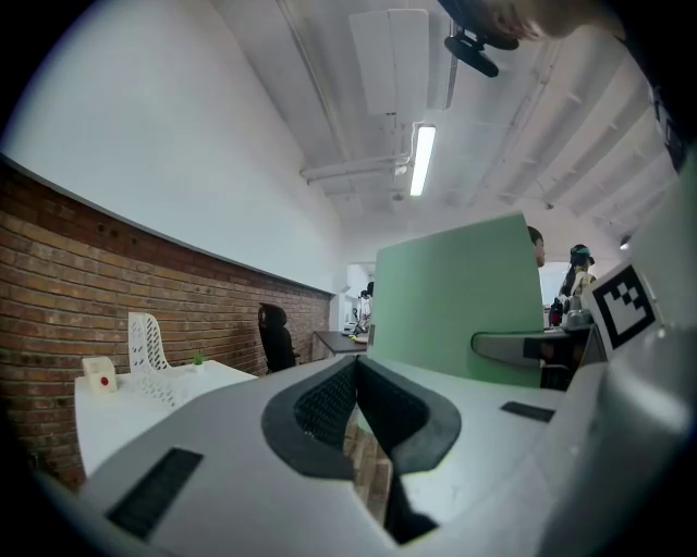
Query: does the point at [474, 197] sit closer to the lens than the point at [248, 349] does
Result: no
Query: does the point at [424, 180] sit closer to the lens than the point at [307, 131] does
Result: no
Query: does the point at [225, 297] sit closer to the lens than the point at [480, 183] does
Result: yes
Query: The point at [313, 330] — depth? Round it.
Result: 255 cm
Query: Next, the distance between the point at [225, 297] and the point at [480, 183]. Round it.
Result: 410 cm
Query: how far between the point at [307, 131] and the point at [248, 349]
Round it.
Result: 243 cm
